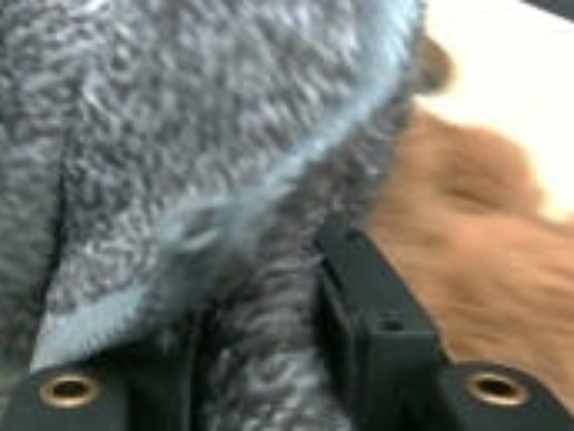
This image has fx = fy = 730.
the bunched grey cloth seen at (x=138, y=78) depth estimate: 8.7 cm
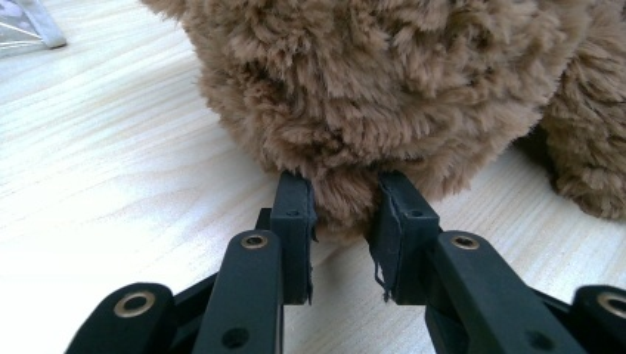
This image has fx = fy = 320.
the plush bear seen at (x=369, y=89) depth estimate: 9.3 cm
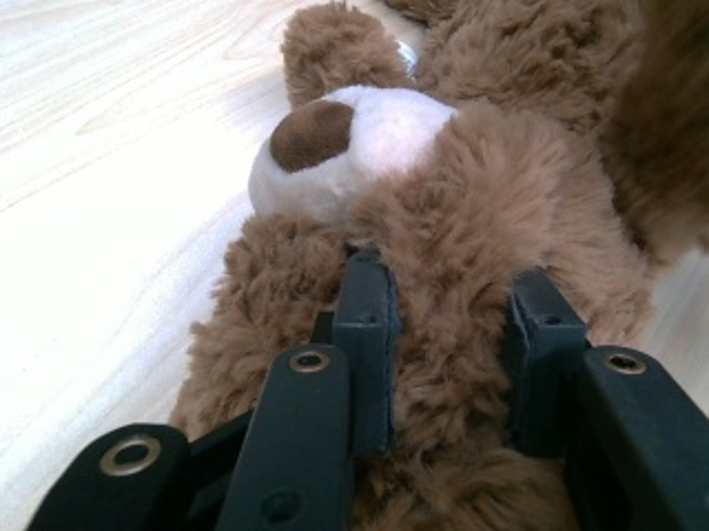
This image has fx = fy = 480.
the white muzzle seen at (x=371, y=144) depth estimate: 11.3 cm
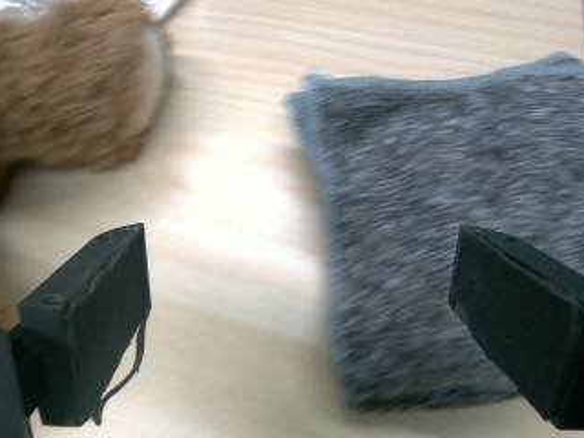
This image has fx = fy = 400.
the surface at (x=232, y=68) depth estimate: 23.5 cm
